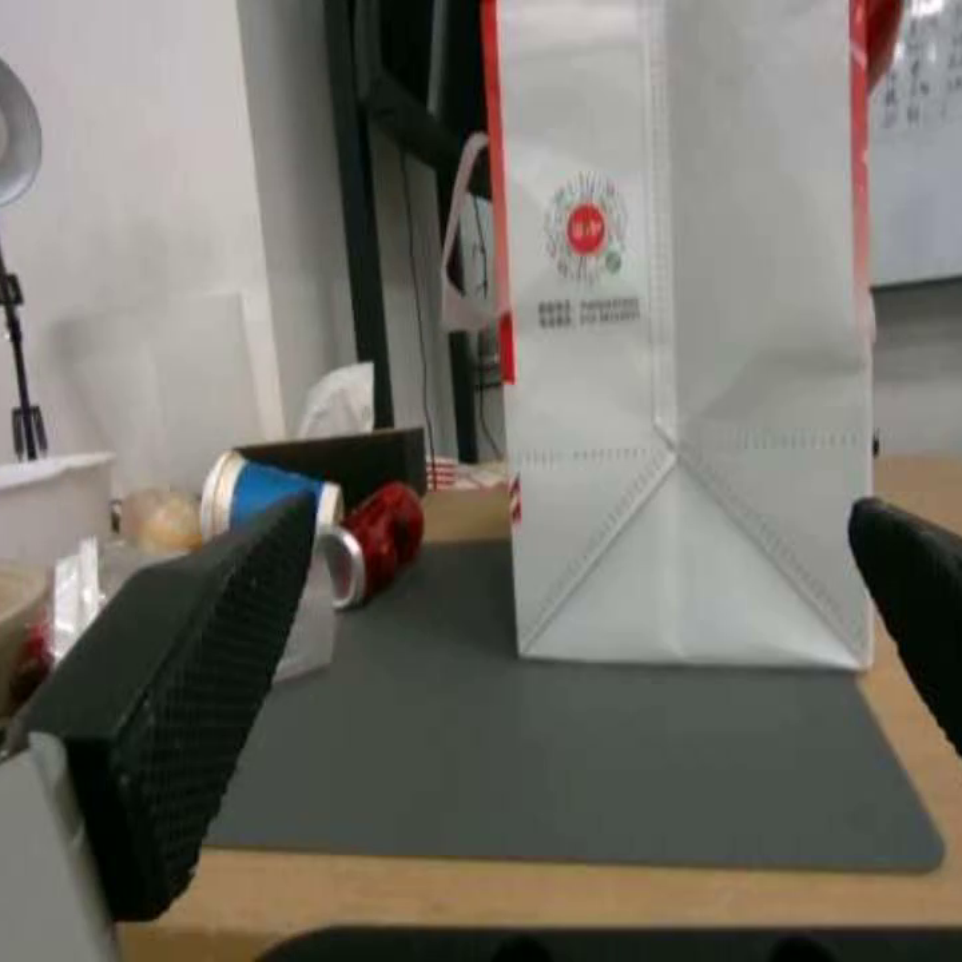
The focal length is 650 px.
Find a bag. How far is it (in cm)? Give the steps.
Position in the image: (680, 138)
Edge pixels: (501, 334), (866, 334)
Size in the image = 866 − 501 = 365 px
Real size ≈ 18.2 cm
Depth = focal length × real size ÷ size in the image = 650 × 18.2 ÷ 365 = 32.4 cm
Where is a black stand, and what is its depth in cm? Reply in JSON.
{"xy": [30, 429], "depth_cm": 80.6}
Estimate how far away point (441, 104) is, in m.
1.017
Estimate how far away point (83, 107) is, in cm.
87.0
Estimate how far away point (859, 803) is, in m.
0.236
